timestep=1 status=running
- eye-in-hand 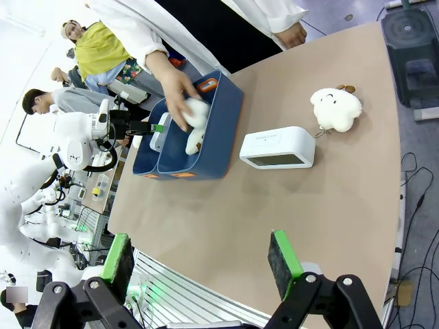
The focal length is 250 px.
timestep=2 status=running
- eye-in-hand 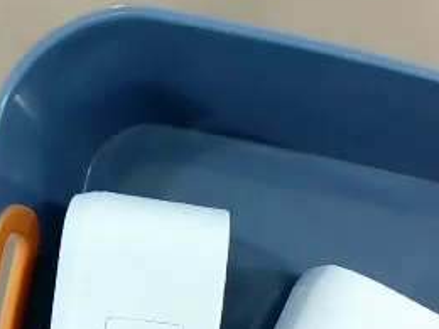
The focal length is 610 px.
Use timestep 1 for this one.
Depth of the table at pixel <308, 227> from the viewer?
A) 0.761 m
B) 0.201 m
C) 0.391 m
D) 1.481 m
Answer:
C)
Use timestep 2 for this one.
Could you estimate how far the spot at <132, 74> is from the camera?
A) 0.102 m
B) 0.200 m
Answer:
B)
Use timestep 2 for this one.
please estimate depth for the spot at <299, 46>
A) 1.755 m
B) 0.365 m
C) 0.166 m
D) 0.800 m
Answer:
C)
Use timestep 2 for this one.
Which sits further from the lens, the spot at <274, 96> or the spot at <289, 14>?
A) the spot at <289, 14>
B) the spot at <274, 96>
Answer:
A)
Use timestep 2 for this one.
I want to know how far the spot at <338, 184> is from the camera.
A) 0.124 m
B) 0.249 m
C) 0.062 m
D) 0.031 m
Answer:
B)
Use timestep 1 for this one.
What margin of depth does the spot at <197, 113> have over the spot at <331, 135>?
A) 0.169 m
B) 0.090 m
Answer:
A)
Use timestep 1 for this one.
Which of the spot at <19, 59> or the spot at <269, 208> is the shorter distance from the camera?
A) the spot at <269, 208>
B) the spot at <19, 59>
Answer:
A)
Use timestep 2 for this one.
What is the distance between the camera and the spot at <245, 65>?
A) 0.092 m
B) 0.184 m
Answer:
B)
